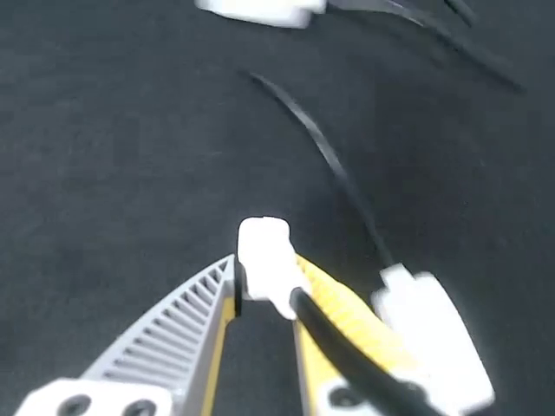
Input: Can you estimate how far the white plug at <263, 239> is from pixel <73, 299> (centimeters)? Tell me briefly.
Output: Around 9.9 cm.
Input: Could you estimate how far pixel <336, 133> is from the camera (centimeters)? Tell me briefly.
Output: It's 20.8 cm away.
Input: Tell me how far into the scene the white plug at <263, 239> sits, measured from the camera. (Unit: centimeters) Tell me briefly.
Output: Close to 12.5 cm.
